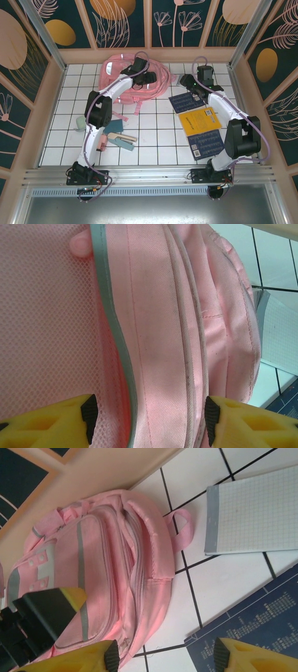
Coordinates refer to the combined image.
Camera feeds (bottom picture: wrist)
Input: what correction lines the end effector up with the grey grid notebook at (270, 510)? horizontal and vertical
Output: Right by 12.4 cm, up by 3.4 cm.
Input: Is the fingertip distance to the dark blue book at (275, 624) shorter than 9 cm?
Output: No.
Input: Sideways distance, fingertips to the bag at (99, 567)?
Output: Left by 9.8 cm.
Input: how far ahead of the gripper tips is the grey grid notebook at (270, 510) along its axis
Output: 17.6 cm.
